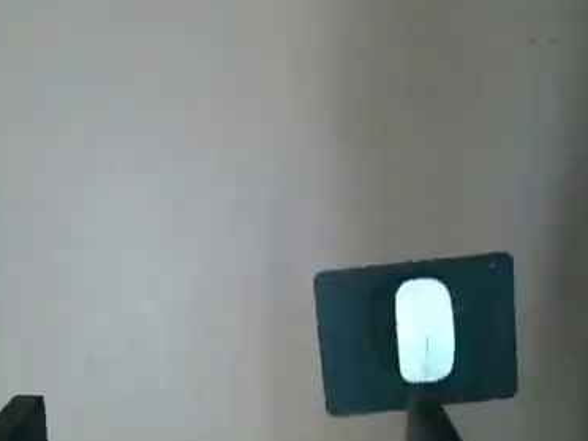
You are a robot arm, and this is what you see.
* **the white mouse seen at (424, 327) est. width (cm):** 5.9
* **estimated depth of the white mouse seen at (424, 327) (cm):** 62.3
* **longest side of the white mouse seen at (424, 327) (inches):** 4.4
